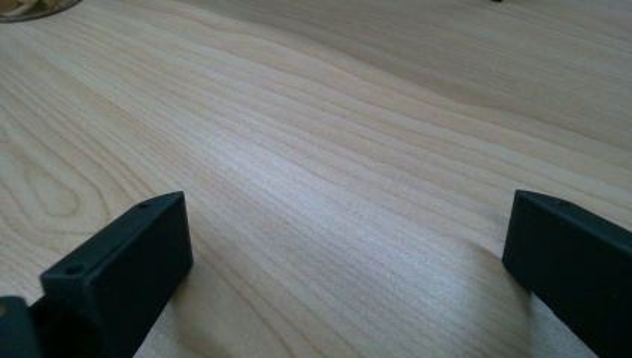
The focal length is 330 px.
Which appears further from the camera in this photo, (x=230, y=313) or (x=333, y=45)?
(x=333, y=45)

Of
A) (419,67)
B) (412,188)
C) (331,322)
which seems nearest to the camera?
(331,322)

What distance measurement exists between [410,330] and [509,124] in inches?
5.14

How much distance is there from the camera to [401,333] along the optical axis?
0.374ft

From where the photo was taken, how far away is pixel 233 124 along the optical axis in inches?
6.95

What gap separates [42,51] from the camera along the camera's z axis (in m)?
0.217

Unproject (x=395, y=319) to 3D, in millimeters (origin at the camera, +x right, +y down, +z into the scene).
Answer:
(29, 51, 117)

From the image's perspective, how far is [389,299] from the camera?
4.79 inches

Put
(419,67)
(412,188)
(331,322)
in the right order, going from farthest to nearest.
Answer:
(419,67)
(412,188)
(331,322)

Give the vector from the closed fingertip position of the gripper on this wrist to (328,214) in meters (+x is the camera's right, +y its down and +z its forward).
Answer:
(-0.003, 0.009, 0.031)

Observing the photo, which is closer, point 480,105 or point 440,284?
point 440,284

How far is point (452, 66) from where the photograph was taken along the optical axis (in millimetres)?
214

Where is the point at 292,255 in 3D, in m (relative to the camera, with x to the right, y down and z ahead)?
(-0.009, 0.031, 0.132)

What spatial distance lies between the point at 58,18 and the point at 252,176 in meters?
0.226

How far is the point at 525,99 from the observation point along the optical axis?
0.195 meters

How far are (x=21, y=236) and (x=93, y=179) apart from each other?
34 mm

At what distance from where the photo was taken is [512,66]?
0.708 ft

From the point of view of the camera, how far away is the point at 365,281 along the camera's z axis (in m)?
0.126

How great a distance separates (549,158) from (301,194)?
129mm

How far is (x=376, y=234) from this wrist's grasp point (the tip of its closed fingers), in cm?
3.5

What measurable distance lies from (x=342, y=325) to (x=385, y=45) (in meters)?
0.189

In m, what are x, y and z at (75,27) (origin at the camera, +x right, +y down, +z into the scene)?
(-0.178, -0.112, 0.239)

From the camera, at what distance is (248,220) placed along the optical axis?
0.463ft

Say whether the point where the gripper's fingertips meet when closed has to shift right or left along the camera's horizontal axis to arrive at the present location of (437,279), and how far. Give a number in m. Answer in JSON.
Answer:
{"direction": "right", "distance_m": 0.039}

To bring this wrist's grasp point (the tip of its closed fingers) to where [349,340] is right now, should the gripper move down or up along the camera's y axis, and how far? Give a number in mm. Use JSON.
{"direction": "down", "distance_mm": 50}

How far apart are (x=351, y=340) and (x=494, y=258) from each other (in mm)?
68
